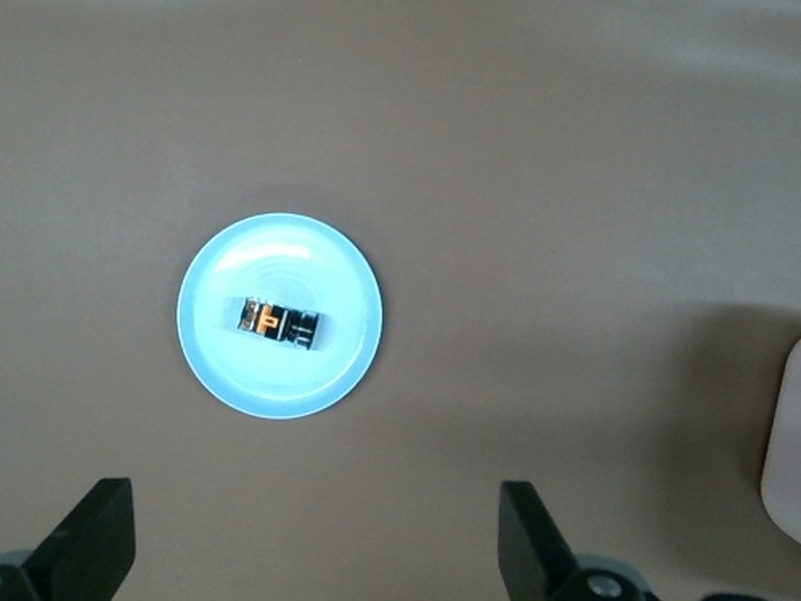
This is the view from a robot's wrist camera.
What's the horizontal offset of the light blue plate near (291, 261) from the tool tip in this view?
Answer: Seen from the wrist camera, the light blue plate is offset from the fingertips by 4.9 cm to the left.
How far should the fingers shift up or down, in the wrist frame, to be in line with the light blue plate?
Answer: In the wrist view, the vertical jog that puts the tool tip in line with the light blue plate is 4.3 cm up.
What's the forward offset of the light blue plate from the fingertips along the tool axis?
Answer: Along the gripper's pointing direction, the light blue plate lies ahead of the fingertips by 41.6 cm.
